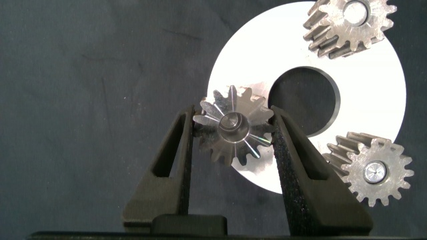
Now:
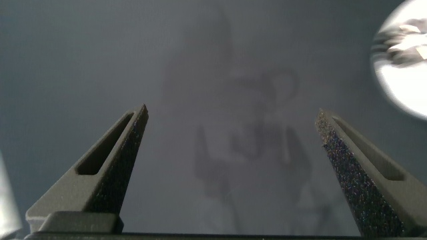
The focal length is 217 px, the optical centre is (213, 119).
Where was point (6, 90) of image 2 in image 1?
out of view
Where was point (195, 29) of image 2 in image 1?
out of view
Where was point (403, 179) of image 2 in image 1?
on the gripper
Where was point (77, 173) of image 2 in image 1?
on the gripper
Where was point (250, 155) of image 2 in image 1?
out of view
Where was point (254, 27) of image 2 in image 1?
[46, 132]
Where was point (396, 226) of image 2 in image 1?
on the gripper
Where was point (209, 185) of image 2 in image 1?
out of view
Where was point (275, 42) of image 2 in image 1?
[83, 145]
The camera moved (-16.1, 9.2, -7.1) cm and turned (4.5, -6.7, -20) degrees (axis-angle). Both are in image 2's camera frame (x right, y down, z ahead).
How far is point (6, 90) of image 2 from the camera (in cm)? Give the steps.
Match in image 1: out of view, so can't triangulate
Depth ~ 32.1 cm
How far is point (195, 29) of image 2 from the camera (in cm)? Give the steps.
Match in image 1: out of view, so can't triangulate
Depth ~ 27.2 cm
